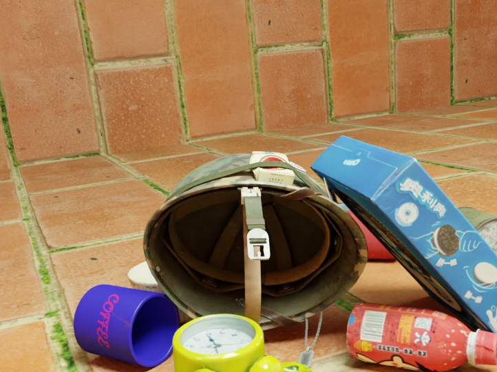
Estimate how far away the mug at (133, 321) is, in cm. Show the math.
Edge pixels: (75, 309), (174, 334)
Real span ≈ 11.3 cm
Span in pixels = sqrt((174 - 75)^2 + (334 - 309)^2) = 102 px
Focal length ≈ 630 px
Distance from the camera = focal length * real span / span in pixels = 630 * 11.3 / 102 = 69.8 cm
